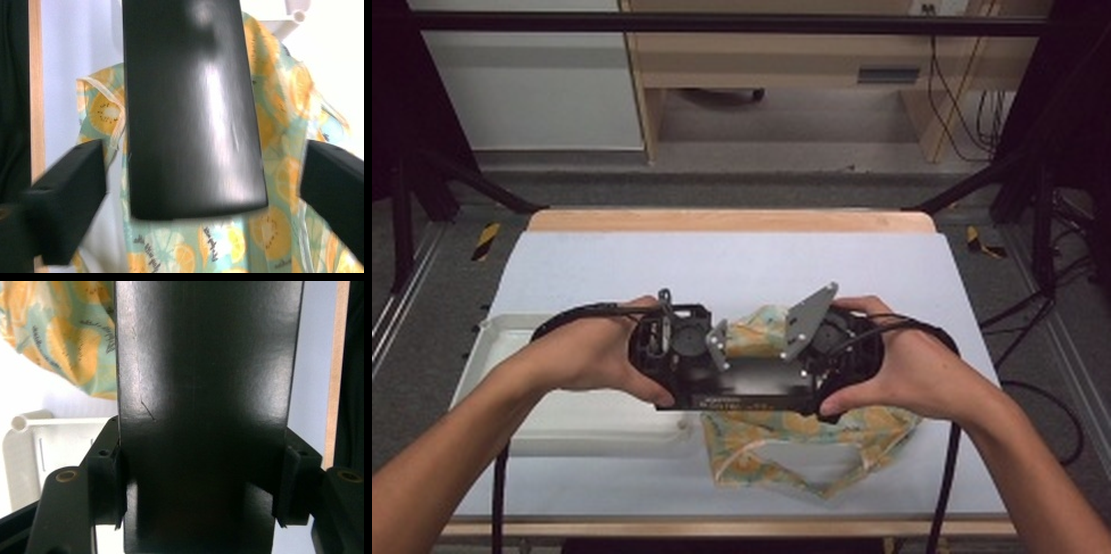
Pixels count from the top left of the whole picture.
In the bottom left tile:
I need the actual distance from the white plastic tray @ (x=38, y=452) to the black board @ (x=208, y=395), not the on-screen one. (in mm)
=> 231 mm
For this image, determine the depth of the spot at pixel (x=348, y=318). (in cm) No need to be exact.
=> 27 cm
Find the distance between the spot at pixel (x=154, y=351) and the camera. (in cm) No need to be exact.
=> 7 cm
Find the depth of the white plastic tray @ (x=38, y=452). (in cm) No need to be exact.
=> 24 cm
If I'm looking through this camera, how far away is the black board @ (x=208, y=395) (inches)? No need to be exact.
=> 3 in
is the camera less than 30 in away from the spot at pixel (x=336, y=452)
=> yes
